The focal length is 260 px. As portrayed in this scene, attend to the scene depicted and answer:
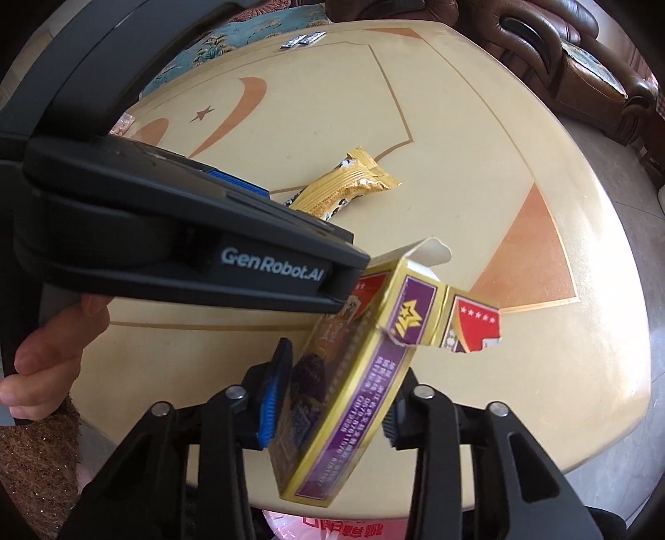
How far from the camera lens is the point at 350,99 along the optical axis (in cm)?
21.1

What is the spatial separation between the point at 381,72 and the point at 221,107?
0.696 ft

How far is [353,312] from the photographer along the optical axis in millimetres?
88

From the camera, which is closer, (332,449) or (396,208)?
(332,449)

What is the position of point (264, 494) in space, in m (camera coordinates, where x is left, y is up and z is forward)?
(0.039, -0.129, 0.109)

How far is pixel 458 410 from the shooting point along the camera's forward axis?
0.233ft

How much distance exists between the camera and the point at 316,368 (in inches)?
3.57

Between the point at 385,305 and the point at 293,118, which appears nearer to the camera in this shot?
the point at 385,305

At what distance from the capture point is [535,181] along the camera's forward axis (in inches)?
5.68

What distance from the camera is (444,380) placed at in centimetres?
11.7

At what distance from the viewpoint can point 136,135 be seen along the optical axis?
12.79 inches

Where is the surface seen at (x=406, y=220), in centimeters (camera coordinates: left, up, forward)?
(-4.8, 3.8, 15.2)

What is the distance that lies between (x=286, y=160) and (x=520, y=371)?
0.734 ft

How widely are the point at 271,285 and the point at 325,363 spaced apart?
42mm

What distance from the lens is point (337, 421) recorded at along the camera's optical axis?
0.225ft

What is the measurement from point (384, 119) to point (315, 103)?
0.265 ft

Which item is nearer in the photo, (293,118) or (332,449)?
(332,449)
